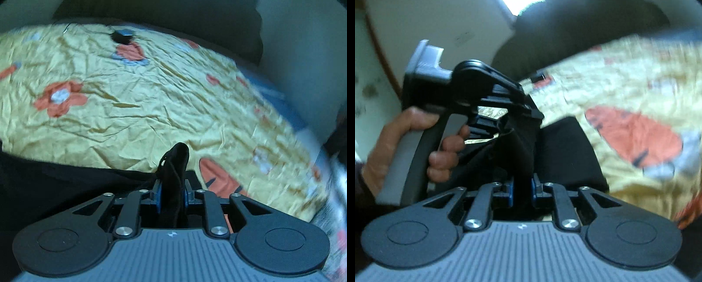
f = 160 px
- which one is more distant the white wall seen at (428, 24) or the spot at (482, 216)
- The white wall seen at (428, 24) is more distant.
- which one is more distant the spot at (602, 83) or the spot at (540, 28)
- The spot at (540, 28) is more distant.
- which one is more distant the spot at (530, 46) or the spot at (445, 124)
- The spot at (530, 46) is more distant.
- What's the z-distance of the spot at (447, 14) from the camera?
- 91.6 centimetres from the camera.
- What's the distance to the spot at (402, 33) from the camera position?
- I'd estimate 89.6 centimetres.
